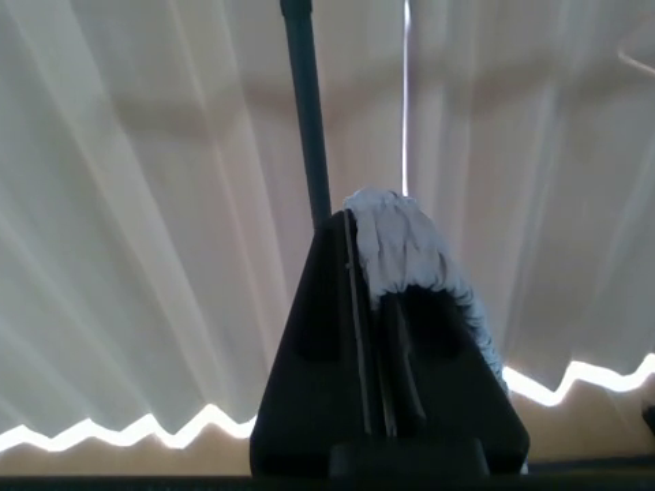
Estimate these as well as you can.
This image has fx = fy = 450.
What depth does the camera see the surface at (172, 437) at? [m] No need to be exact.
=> roughly 1.17 meters
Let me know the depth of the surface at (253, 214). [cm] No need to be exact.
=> roughly 73 centimeters
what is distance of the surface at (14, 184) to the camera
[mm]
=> roughly 673 millimeters
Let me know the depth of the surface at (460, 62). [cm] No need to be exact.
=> roughly 60 centimeters
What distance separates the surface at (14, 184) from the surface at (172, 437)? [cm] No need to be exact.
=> roughly 78 centimeters
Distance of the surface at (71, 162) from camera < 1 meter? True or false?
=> true
